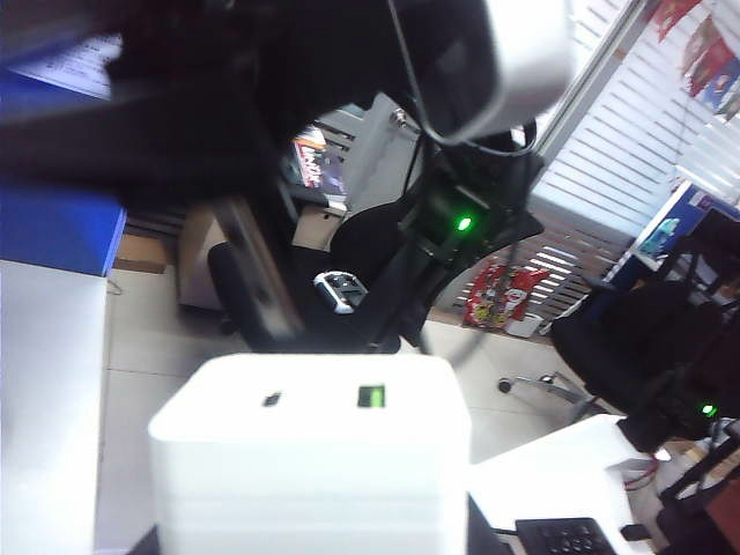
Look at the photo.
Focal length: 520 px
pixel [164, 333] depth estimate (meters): 1.69
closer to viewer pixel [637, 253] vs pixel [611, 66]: pixel [611, 66]
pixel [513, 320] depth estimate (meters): 2.95
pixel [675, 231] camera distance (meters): 2.79
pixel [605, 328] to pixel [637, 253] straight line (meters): 0.73
